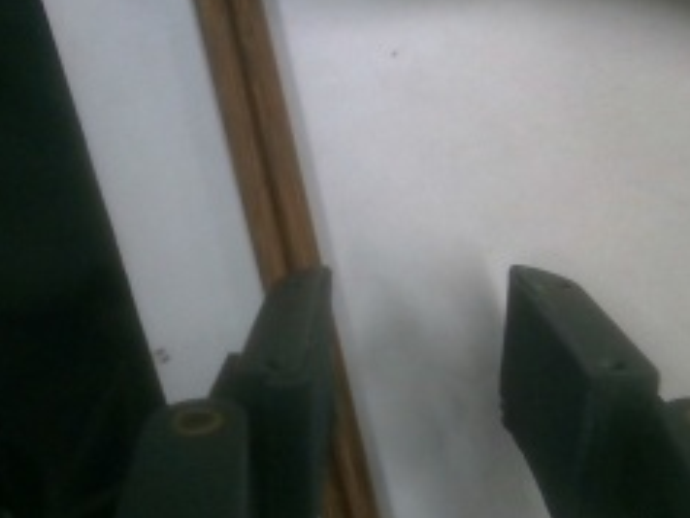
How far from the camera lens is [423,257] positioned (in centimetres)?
11.9

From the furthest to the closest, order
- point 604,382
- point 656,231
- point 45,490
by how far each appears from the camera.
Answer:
1. point 45,490
2. point 656,231
3. point 604,382

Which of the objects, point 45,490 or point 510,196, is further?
point 45,490

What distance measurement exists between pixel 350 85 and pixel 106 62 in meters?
0.050

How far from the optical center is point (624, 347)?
0.073 m

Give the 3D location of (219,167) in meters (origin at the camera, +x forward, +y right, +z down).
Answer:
(0.125, -0.024, -0.018)

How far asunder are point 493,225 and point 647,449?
5.8 cm

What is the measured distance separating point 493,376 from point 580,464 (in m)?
0.046

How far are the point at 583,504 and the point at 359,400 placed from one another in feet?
0.173

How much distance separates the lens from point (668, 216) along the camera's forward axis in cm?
11.6

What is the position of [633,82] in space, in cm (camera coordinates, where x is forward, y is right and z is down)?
(11.9, 5.5, -3.3)

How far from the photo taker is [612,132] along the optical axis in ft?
0.387

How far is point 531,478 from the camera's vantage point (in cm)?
11.4

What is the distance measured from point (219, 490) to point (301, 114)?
0.083 meters

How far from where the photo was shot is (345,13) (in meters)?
0.125

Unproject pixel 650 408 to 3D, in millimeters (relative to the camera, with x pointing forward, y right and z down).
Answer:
(68, 34, 17)

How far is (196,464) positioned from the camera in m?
0.061

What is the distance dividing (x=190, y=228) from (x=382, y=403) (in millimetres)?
50

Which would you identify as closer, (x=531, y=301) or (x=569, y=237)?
(x=531, y=301)

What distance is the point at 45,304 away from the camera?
18.0 centimetres

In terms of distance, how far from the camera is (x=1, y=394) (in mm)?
174

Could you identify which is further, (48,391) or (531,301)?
(48,391)

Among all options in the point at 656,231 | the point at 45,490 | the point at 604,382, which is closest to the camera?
the point at 604,382
